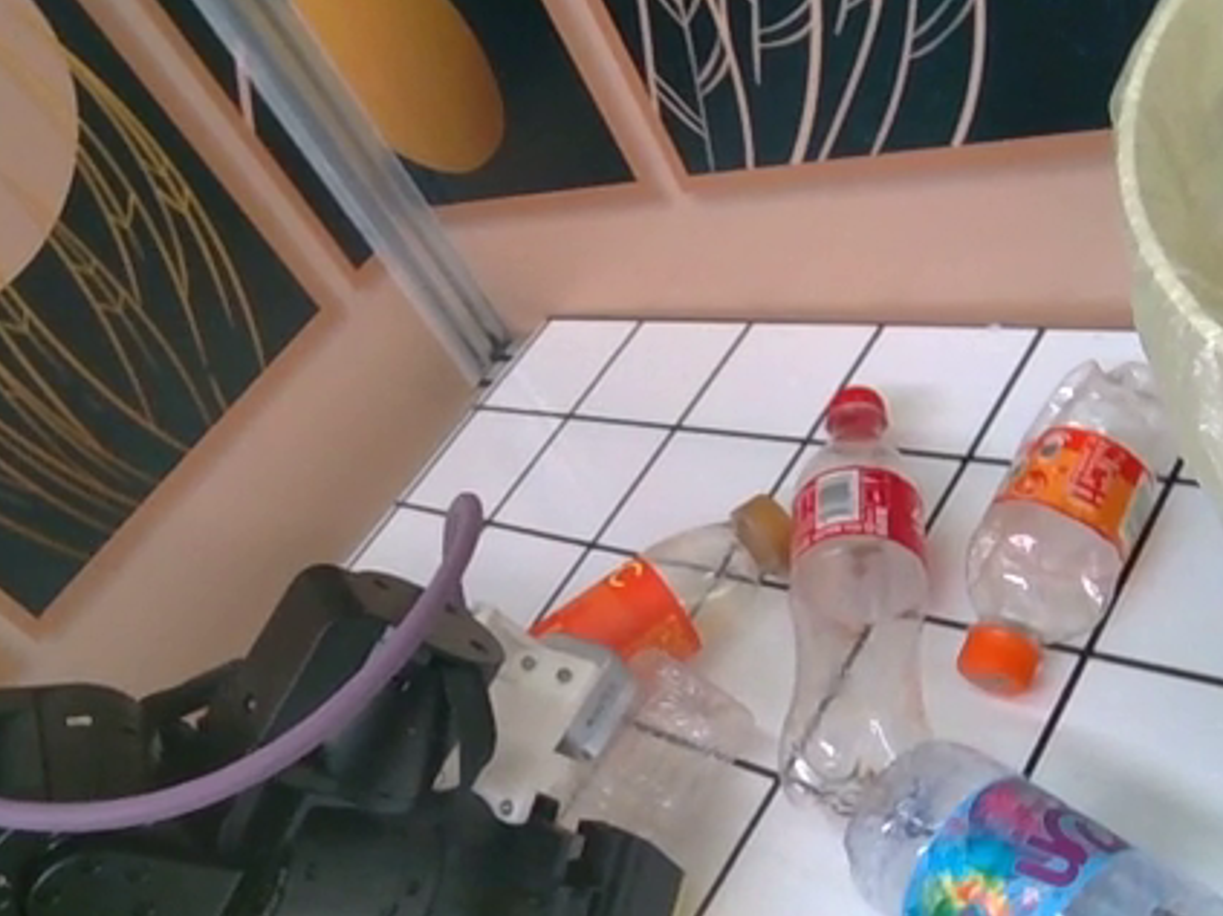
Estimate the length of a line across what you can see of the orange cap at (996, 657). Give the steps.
True size ≈ 2.9 cm
Endpoints: (963, 644), (1032, 672)
Size in pixels = √((1032 − 963)² + (672 − 644)²) = 74 px
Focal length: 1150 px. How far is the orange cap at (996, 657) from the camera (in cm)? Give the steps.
Distance = focal length × true size ÷ size in pixels = 1150 × 2.9 ÷ 74 = 45.1 cm
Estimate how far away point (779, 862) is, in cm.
49.0
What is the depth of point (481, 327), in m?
0.946
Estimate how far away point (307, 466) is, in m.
0.878
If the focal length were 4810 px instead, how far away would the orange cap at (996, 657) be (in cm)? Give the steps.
Distance = focal length × true size ÷ size in pixels = 4810 × 2.9 ÷ 74 = 188.5 cm
